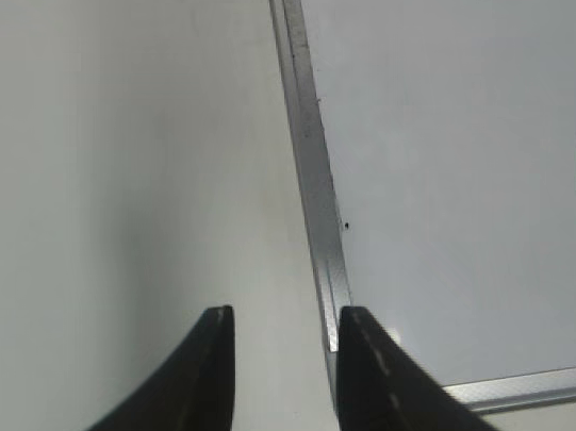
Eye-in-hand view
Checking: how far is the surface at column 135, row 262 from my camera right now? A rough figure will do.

~32 cm

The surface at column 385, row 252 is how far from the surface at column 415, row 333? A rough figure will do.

~5 cm

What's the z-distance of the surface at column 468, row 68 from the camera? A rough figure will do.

~32 cm

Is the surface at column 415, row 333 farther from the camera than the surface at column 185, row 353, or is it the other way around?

the surface at column 415, row 333

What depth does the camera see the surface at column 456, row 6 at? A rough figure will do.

~33 cm

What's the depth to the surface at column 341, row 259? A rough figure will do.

~31 cm

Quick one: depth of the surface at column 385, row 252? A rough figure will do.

~32 cm

